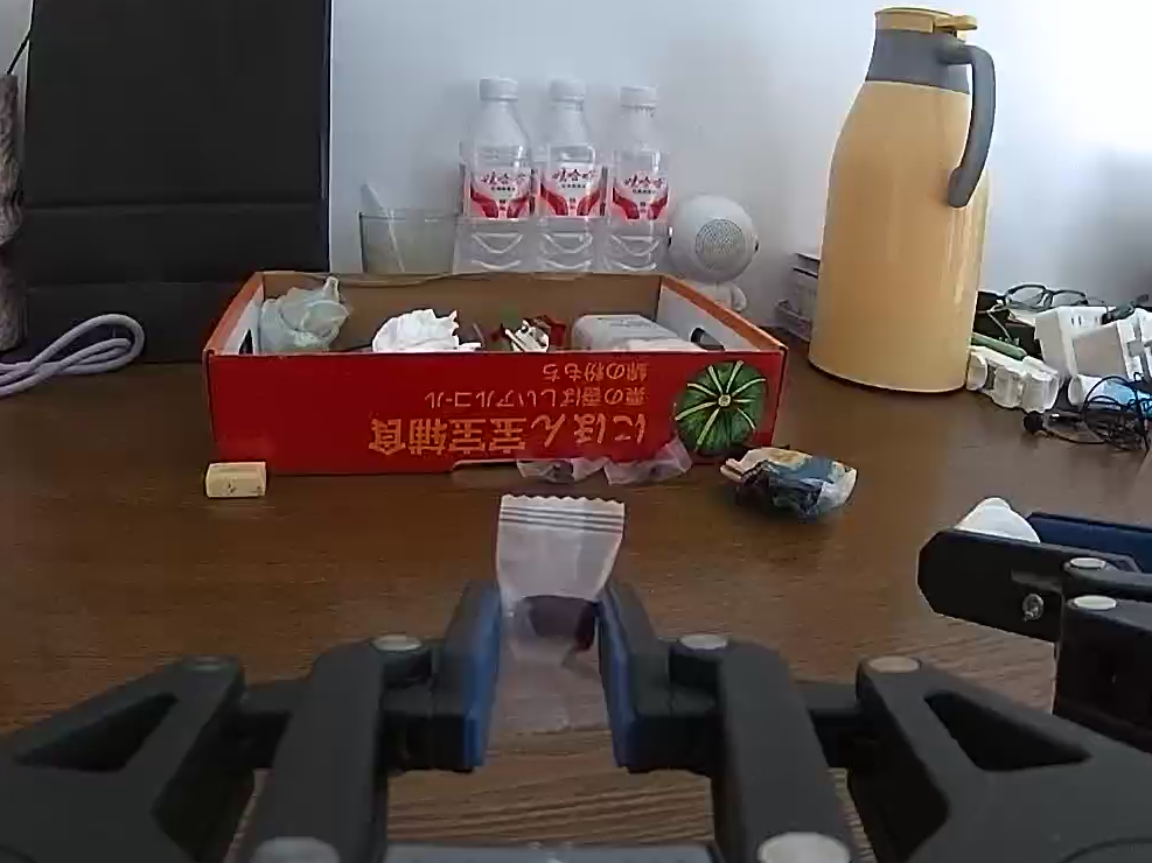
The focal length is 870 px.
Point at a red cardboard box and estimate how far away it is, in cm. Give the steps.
Location: (351, 406)
Opposite edges: (206, 372), (781, 372)
Span in pixels = 781 - 206 = 575 px
Actual span ≈ 32.0 cm
Distance = focal length · actual span / span in pixels = 870 · 32.0 / 575 = 48.4 cm
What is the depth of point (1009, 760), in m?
0.075
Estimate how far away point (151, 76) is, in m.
0.585
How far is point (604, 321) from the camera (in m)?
0.644
